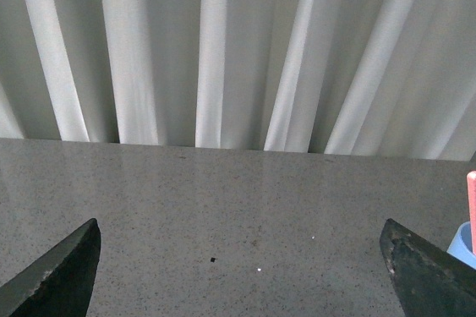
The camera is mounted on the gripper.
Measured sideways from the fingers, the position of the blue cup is 0.230 m right.
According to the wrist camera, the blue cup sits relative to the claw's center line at 0.159 m down.
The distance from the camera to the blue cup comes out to 0.313 m.
